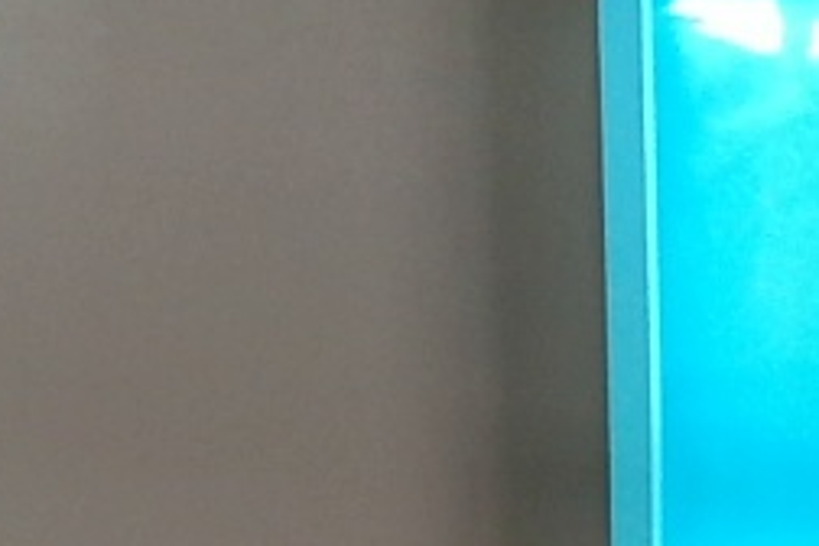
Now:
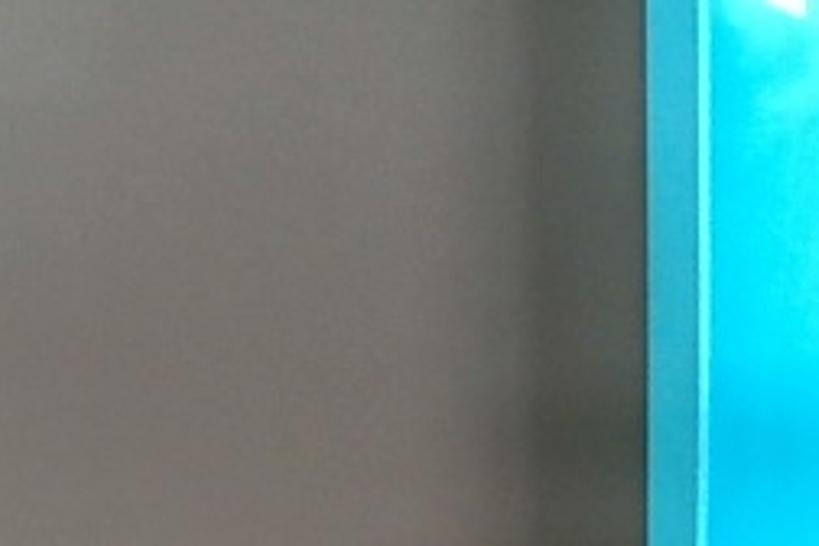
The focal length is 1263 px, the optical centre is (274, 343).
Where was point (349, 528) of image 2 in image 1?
[325, 534]
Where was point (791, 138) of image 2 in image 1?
[737, 159]
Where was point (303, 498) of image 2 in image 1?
[281, 507]
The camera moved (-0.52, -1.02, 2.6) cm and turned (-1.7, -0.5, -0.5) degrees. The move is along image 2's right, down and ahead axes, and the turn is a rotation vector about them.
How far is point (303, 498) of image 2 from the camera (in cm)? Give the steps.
Same point in image 1: (281, 507)
Lens distortion: small
With the camera's turn undone = (281, 507) rotated by (1.7, 0.5, 0.5) degrees = (291, 469)
Shift in y = 469 − 498 = -29 px
Pixels from centre = 469 − 343 = 126 px
Depth = (focal length × move down − pixels from centre × move ahead) ÷ shift = (1263 × (-1.02) − 126 × 2.6) ÷ (-29) = (-1288.26 − 327.6) ÷ (-29) = -1615.86 ÷ (-29) = 55.7 cm
